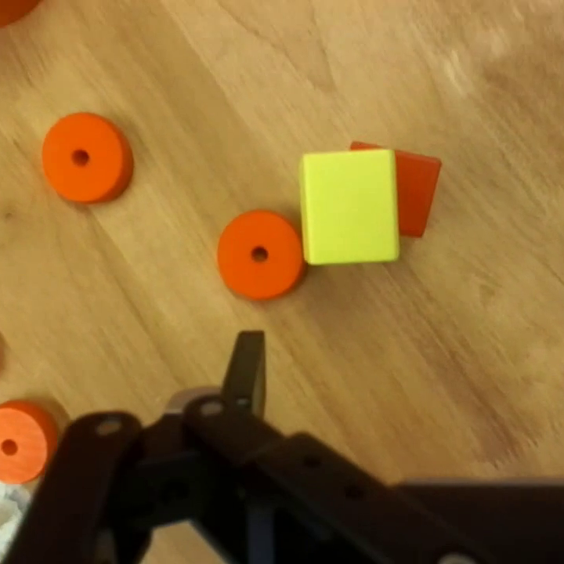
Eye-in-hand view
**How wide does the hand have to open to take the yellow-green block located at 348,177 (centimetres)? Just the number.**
2.9

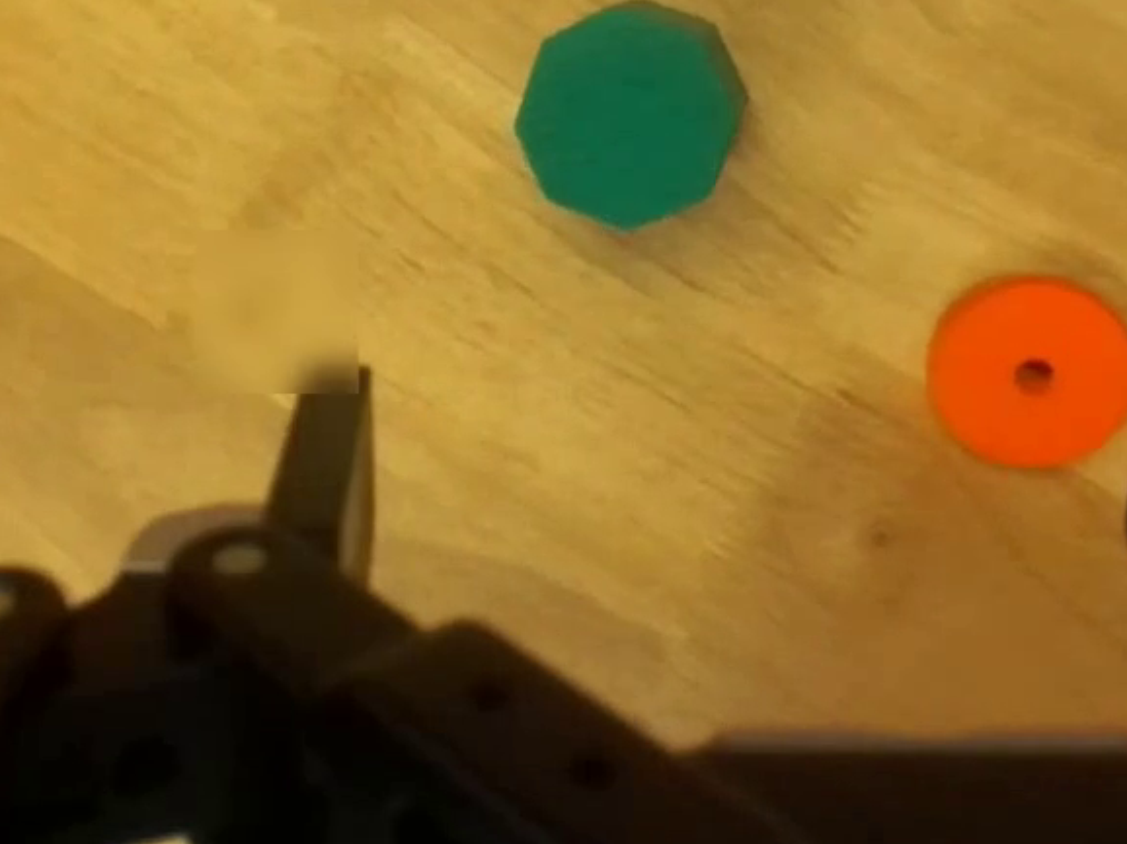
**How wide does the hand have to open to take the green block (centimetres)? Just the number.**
3.6

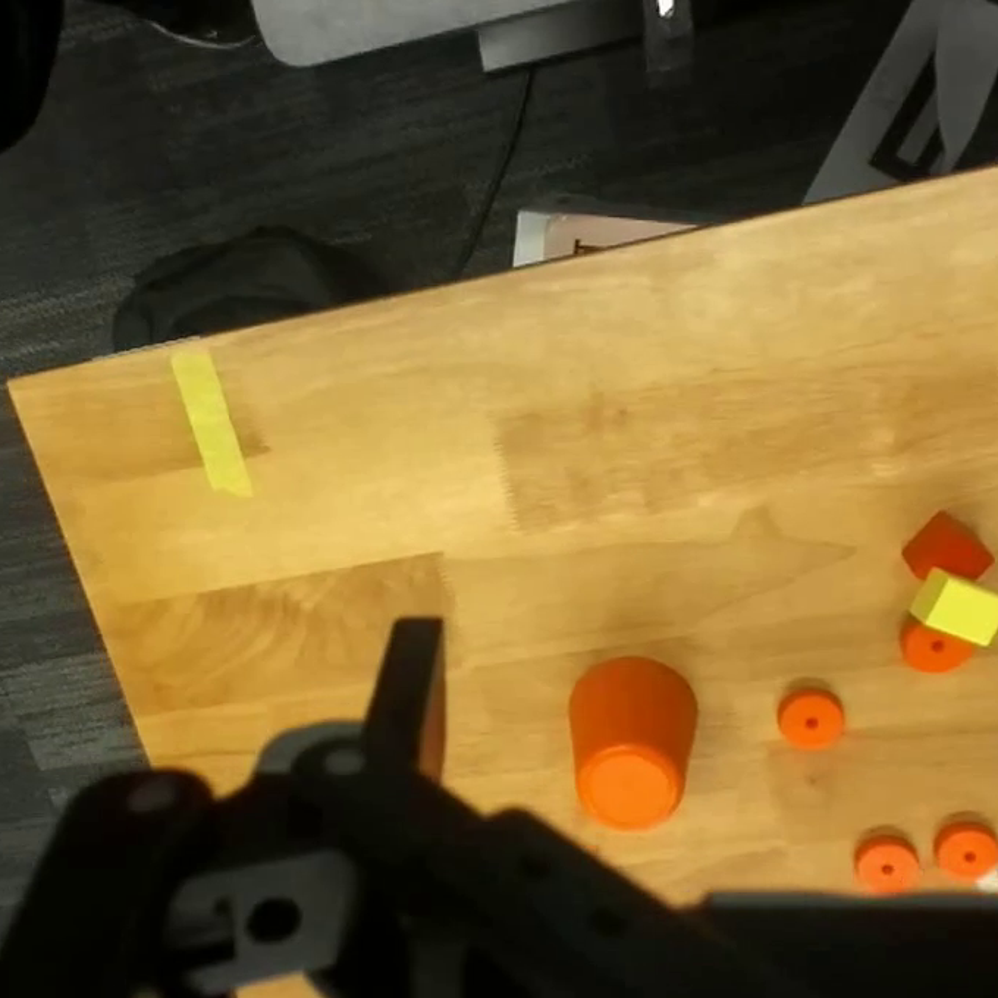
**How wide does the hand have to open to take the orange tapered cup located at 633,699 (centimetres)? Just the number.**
6.5

